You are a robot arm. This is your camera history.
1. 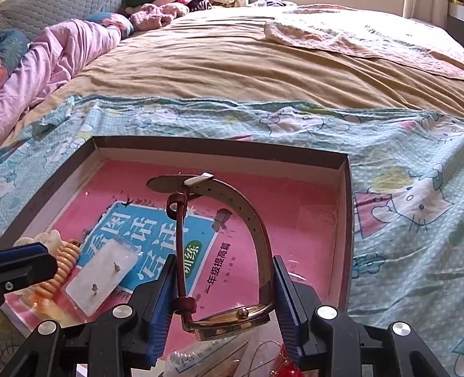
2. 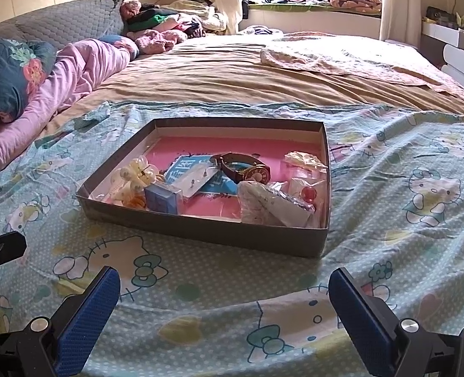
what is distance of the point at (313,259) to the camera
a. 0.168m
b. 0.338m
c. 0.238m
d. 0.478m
c.
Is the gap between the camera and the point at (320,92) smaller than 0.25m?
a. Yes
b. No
b.
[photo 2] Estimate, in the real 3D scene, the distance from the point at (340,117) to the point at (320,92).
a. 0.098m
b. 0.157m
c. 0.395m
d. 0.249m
b.
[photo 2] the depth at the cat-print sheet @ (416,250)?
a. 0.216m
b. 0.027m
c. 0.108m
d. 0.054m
a.
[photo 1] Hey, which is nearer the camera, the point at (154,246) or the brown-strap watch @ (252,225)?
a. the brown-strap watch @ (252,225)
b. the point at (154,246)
a.
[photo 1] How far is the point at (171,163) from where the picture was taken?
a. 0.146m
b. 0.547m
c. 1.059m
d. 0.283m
d.
